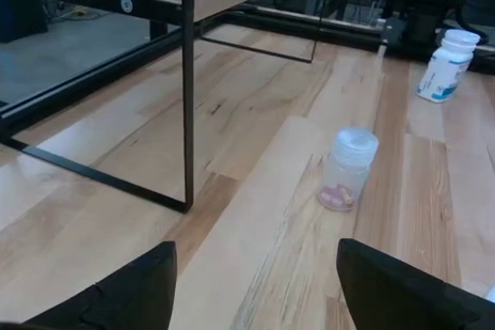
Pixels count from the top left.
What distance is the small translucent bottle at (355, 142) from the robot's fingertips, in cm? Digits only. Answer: 18.4
